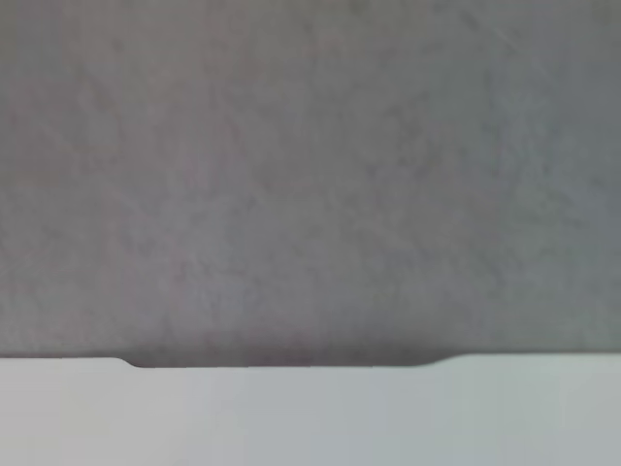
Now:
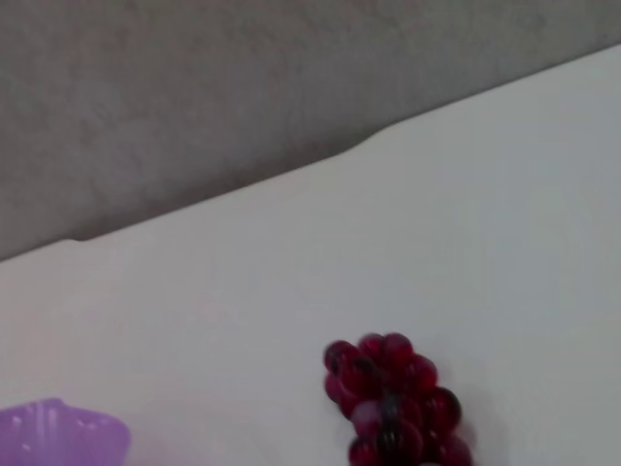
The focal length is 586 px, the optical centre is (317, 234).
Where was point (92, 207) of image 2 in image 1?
[156, 334]
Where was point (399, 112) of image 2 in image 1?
[478, 344]
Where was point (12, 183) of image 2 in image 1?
[91, 290]
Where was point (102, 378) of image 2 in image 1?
out of view
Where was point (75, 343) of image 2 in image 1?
out of view
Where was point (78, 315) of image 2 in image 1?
[122, 453]
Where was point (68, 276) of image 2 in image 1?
[116, 401]
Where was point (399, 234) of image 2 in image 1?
out of view
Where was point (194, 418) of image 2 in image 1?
out of view
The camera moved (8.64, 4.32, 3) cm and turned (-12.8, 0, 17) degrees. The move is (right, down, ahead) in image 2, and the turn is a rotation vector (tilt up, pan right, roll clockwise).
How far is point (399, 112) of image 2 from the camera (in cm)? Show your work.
Match in image 1: (478, 344)
Lens distortion: small
With the camera's turn undone = (478, 344) rotated by (12.8, 0, -17) degrees = (482, 162)
Disparity in x = 482 - 399 = 83 px
Pixels from centre = 482 - 317 = 165 px
Depth = (focal length × move right - pixels from centre × move ahead) / disparity = (586 × 8.64 - 165 × 3) / 83 = (5063.04 - 495) / 83 = 4568.04 / 83 = 55.0 cm
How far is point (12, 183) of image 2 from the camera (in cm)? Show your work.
Match in image 1: (91, 290)
Lens distortion: small
With the camera's turn undone = (91, 290) rotated by (12.8, 0, -17) degrees = (100, 224)
Disparity in x = 100 - 12 = 88 px
Pixels from centre = 100 - 317 = -217 px
Depth = (focal length × move right - pixels from centre × move ahead) / disparity = (586 × 8.64 - (-217) × 3) / 88 = (5063.04 - (-651)) / 88 = 5714.04 / 88 = 64.9 cm
